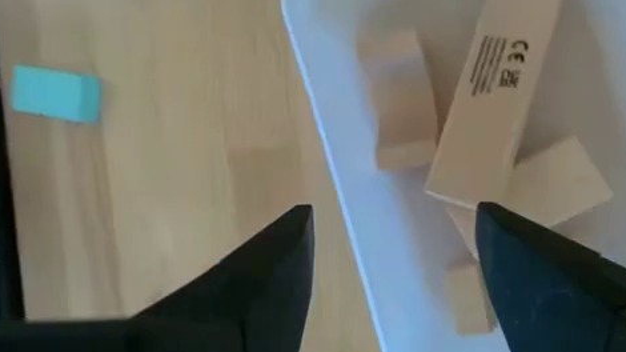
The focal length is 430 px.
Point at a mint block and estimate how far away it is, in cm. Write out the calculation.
Position in the image: (55, 94)
Edge pixels: (52, 118), (59, 70)
Size in the image = √((59 − 52)² + (118 − 70)²) = 49 px
True size ≈ 3.1 cm
Depth = focal length × true size / size in the image = 430 × 3.1 / 49 = 27.2 cm
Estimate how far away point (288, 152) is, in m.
0.24
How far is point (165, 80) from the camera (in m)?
0.27
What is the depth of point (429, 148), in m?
0.19
